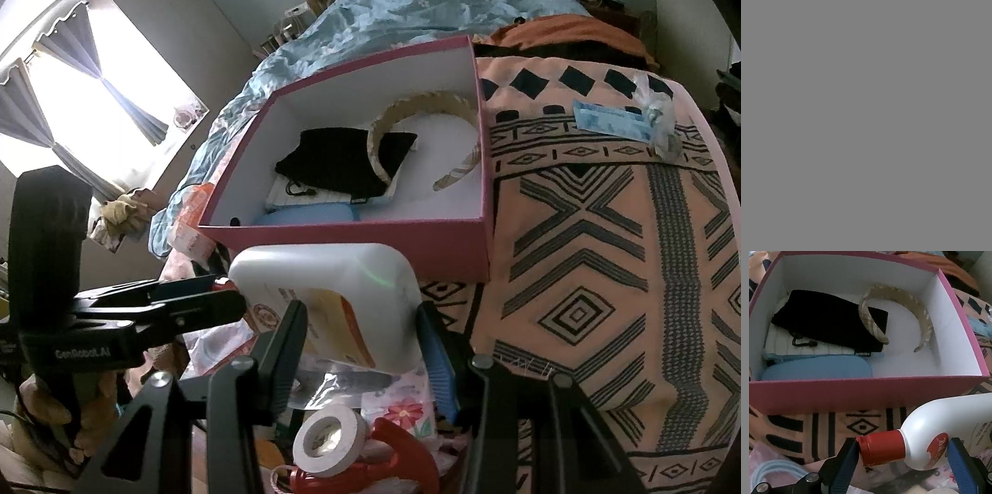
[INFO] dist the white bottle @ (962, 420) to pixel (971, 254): 240.6 cm
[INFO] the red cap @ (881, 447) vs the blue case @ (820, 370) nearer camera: the red cap
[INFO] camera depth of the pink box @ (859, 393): 18.6 cm
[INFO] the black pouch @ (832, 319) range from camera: 27.5 cm
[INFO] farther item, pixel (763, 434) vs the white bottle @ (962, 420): pixel (763, 434)
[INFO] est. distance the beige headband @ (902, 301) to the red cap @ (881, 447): 32.5 cm
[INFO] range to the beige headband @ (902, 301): 36.0 cm
